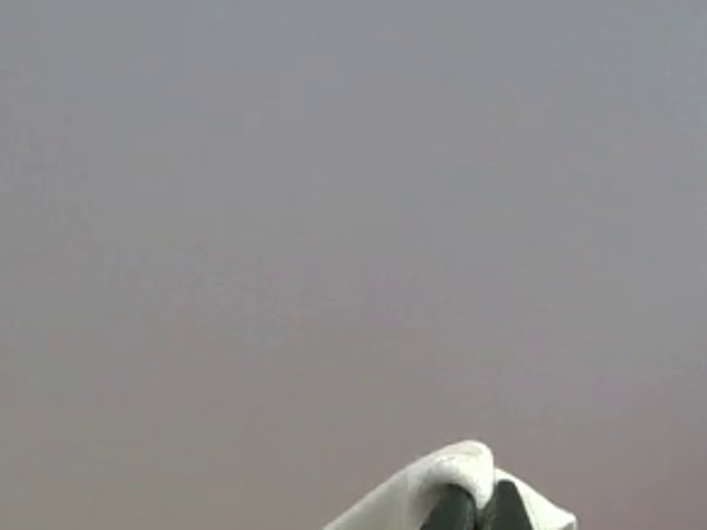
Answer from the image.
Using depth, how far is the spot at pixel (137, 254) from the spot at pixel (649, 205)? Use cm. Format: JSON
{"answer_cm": 32.9}
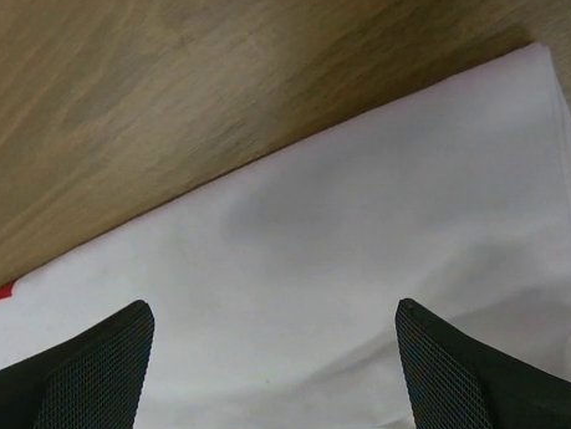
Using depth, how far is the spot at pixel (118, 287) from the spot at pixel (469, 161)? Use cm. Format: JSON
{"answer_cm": 15.2}
